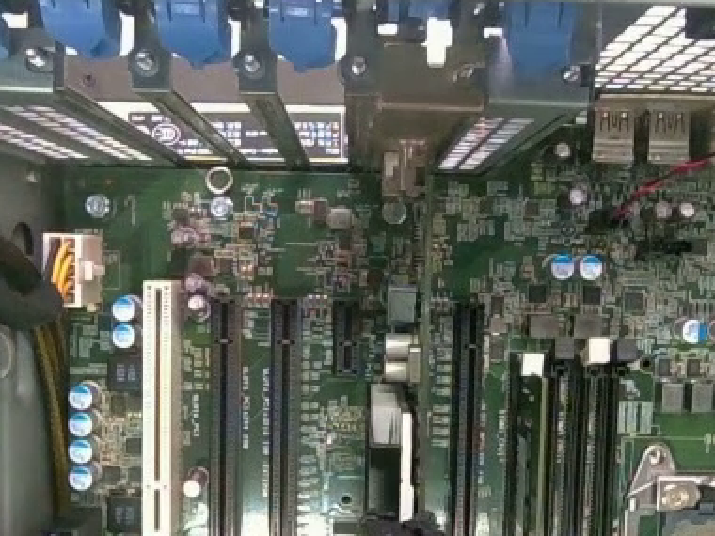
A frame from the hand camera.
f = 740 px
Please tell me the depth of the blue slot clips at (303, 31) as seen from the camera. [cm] It's about 13.2cm away.
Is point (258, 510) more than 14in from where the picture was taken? No
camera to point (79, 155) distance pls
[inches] The camera is 9.0in from point (79, 155).
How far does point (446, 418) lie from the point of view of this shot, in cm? Somewhere near 25.0cm.
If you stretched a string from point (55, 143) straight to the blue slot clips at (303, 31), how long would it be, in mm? Roughly 107mm.
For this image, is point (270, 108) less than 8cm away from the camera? No
